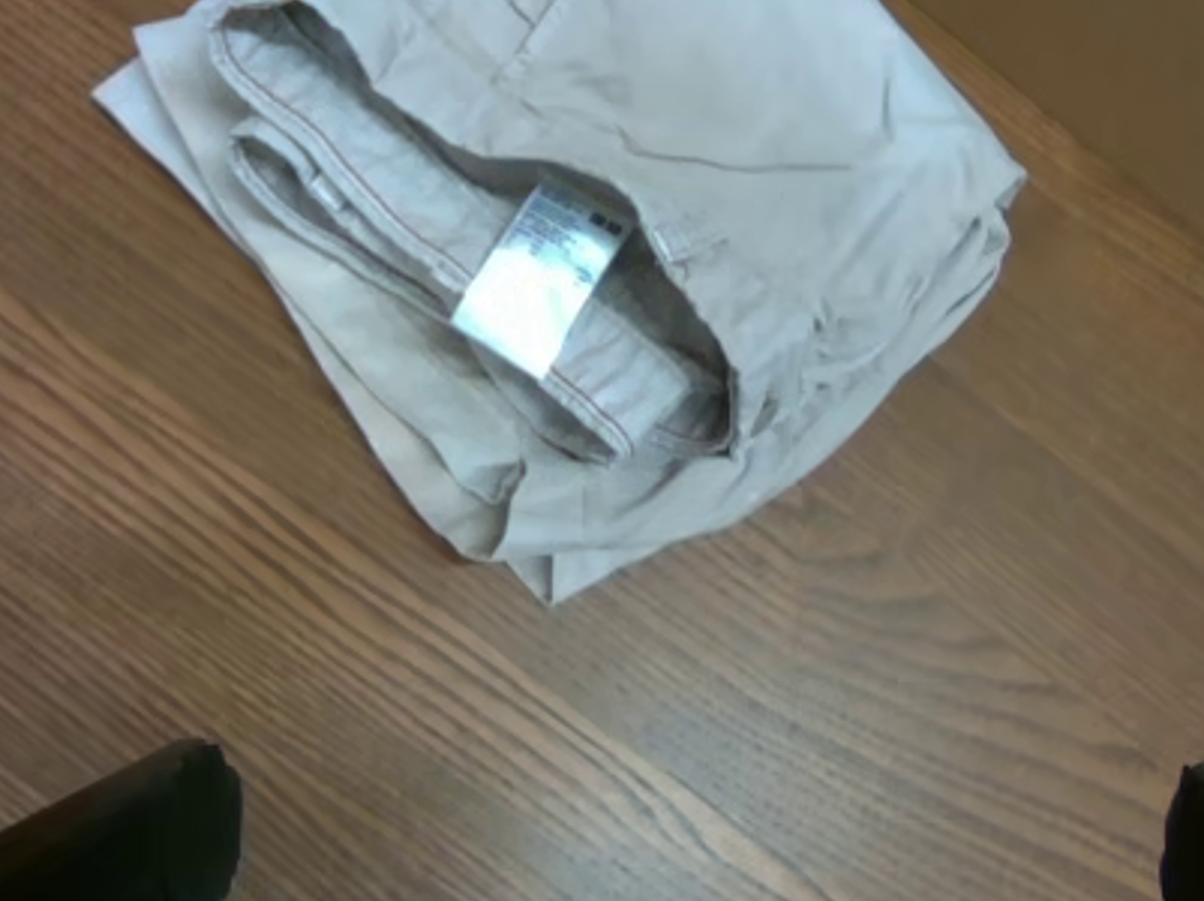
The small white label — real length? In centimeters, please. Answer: 6.5 centimetres
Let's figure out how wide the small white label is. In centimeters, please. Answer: 3.5 centimetres
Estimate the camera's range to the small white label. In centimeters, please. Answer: 33.5 centimetres
